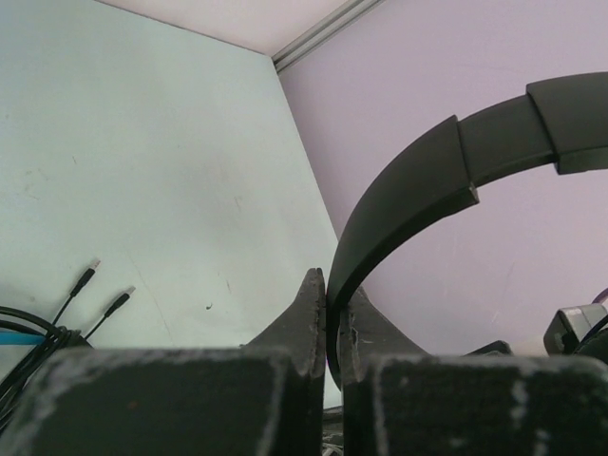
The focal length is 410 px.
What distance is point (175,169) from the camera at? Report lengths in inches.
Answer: Approximately 23.6 in.
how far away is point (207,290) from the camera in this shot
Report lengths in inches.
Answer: Approximately 22.6 in.
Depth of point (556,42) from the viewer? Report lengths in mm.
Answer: Approximately 624 mm.
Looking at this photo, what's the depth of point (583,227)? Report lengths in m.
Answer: Approximately 0.639 m.
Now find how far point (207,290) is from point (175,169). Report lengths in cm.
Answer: Approximately 17.7 cm.
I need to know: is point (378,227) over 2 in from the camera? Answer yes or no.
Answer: Yes.
